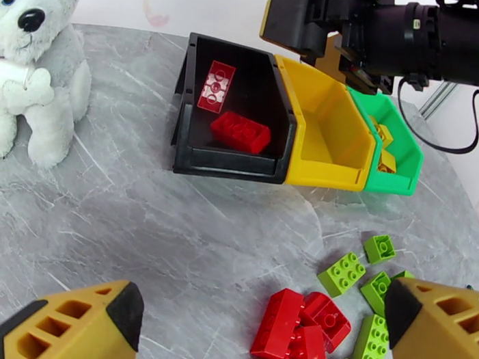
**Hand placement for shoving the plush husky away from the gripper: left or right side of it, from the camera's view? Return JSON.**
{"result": "right"}

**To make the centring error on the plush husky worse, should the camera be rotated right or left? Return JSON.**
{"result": "right"}

